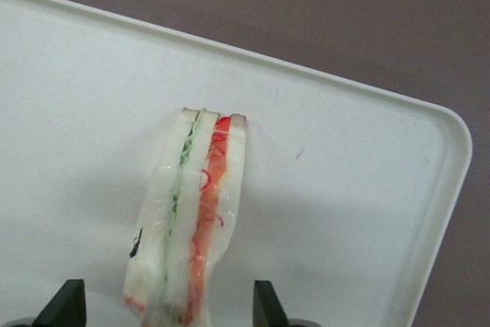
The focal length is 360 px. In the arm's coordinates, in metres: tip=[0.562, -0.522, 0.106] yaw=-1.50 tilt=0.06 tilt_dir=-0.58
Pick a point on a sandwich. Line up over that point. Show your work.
Sandwich: pixel (187, 227)
Where the gripper would land: (173, 260)
Error right in the picture ≈ 0.008 m
Error up in the picture ≈ 0.017 m
Picture right, in the arm's axes = (cos(yaw), sin(yaw)) = (cos(-1.50), sin(-1.50)) = (0.071, -0.997)
Picture up, in the arm's axes = (-sin(yaw), cos(yaw)) = (0.997, 0.071)
Move = error right * picture right + error up * picture up = 0.008 * (0.071, -0.997) + 0.017 * (0.997, 0.071) = (0.018, -0.007) m
New position = tip + move = (0.562, -0.522) + (0.018, -0.007) = (0.580, -0.529) m
Length of the move = sqrt(0.018^2 + (-0.007)^2) = 0.019 m
Lined up before the move (within 0.02 m)? 0.019 < 0.02, so yes
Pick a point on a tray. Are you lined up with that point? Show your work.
Tray: pixel (21, 117)
Where the gripper would land: (173, 260)
Error right in the picture ≈ -0.105 m
Error up in the picture ≈ 0.085 m
Picture right, in the arm's axes = (cos(yaw), sin(yaw)) = (cos(-1.50), sin(-1.50)) = (0.071, -0.997)
Picture up, in the arm's axes = (-sin(yaw), cos(yaw)) = (0.997, 0.071)
Move = error right * picture right + error up * picture up = -0.105 * (0.071, -0.997) + 0.085 * (0.997, 0.071) = (0.077, 0.111) m
New position = tip + move = (0.562, -0.522) + (0.077, 0.111) = (0.639, -0.411) m
Length of the move = sqrt(0.077^2 + 0.111^2) = 0.135 m
Lined up (within 0.02 m)? 0.135 >= 0.02, so no
